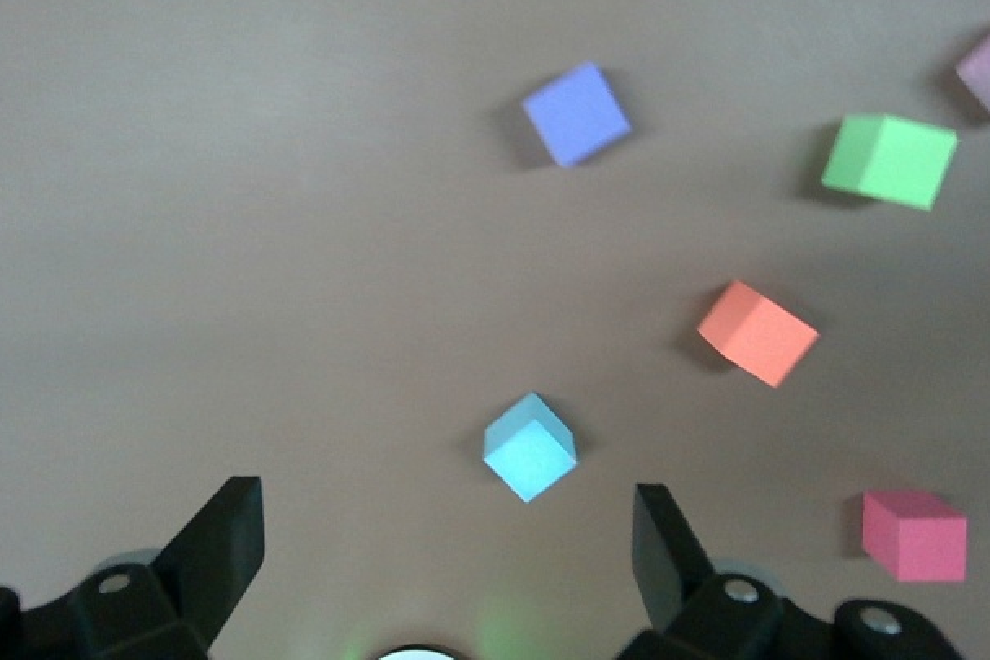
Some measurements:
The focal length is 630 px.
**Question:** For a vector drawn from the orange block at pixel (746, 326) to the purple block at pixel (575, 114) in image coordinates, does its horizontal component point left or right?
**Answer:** left

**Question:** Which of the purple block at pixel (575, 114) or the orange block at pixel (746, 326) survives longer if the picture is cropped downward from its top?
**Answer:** the orange block

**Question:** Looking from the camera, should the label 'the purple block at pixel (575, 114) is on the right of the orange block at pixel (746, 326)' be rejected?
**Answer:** yes

